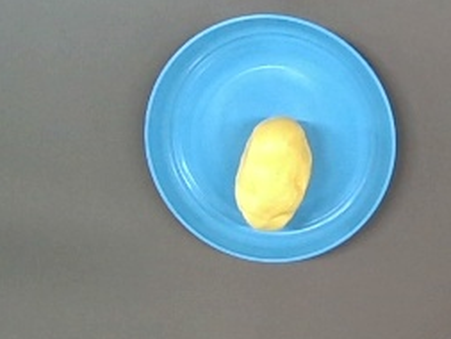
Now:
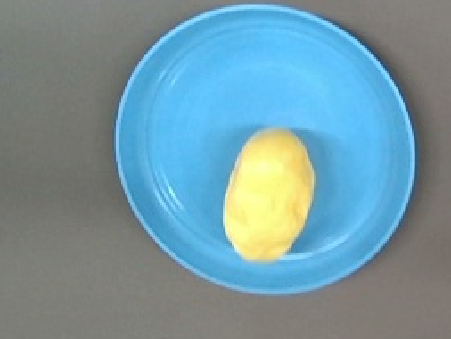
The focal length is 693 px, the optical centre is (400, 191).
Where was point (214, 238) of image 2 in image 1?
[225, 216]
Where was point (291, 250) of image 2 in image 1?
[291, 224]
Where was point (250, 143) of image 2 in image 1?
[258, 128]
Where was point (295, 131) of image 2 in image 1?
[295, 120]
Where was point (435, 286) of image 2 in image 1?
[416, 257]
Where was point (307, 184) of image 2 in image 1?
[306, 162]
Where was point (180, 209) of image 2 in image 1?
[197, 191]
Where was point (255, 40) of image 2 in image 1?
[262, 45]
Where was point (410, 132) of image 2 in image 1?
[391, 119]
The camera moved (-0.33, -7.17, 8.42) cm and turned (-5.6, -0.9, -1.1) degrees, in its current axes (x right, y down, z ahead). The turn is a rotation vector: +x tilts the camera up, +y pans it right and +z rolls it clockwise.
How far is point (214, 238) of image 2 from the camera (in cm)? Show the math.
Match in image 1: (225, 216)
Lens distortion: small
With the camera's turn undone = (225, 216) rotated by (5.6, 0.9, 1.1) degrees = (236, 145)
Parallax in y = 145 - 238 = -93 px
Pixels from centre = 145 - 191 = -46 px
Depth = (focal length * move down - pixels from centre * move ahead) / parallax = (693 * (-7.17) - (-46) * 8.42) / (-93) = (-4968.81 - (-387.32)) / (-93) = -4581.49 / (-93) = 49.3 cm
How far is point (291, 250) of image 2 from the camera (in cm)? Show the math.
Match in image 1: (291, 224)
Lens distortion: small
With the camera's turn undone = (291, 224) rotated by (5.6, 0.9, 1.1) degrees = (302, 154)
Parallax in y = 154 - 250 = -96 px
Pixels from centre = 154 - 191 = -37 px
Depth = (focal length * move down - pixels from centre * move ahead) / parallax = (693 * (-7.17) - (-37) * 8.42) / (-96) = (-4968.81 - (-311.54)) / (-96) = -4657.27 / (-96) = 48.5 cm
